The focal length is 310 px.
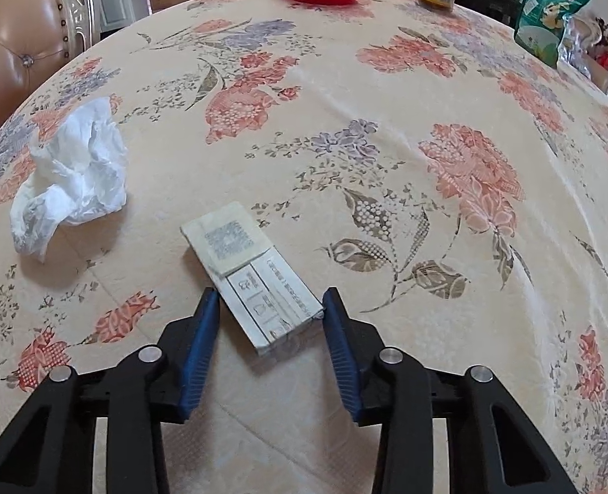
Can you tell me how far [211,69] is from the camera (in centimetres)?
24.2

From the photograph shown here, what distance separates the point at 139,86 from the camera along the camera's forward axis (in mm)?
225

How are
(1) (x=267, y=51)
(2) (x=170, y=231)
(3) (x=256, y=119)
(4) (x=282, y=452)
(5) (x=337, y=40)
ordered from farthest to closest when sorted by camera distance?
(5) (x=337, y=40), (1) (x=267, y=51), (3) (x=256, y=119), (2) (x=170, y=231), (4) (x=282, y=452)

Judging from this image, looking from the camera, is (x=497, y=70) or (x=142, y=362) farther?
(x=497, y=70)

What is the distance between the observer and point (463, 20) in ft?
1.500

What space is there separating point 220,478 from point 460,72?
413 mm

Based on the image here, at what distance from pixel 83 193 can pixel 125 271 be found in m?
0.045

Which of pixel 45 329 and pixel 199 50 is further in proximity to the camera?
pixel 199 50

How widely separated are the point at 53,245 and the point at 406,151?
232 millimetres

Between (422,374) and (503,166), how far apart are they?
20.3cm

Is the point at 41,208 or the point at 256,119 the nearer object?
the point at 41,208

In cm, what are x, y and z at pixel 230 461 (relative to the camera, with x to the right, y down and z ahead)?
(-2.6, 8.4, 9.6)

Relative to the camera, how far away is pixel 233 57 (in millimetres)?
256

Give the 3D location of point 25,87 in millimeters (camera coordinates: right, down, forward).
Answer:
(-468, -265, 303)

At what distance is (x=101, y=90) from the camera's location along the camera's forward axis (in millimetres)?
223

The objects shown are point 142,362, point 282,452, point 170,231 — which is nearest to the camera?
point 142,362

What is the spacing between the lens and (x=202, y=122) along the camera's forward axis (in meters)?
0.197

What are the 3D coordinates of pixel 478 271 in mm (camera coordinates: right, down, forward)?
(96, 15, 150)

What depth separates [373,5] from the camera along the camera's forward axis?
0.415 meters

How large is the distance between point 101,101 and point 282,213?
120 millimetres

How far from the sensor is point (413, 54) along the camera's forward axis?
0.296 metres

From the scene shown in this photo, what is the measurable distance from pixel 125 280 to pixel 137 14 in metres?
3.306

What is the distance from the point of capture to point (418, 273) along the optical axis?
0.147 meters
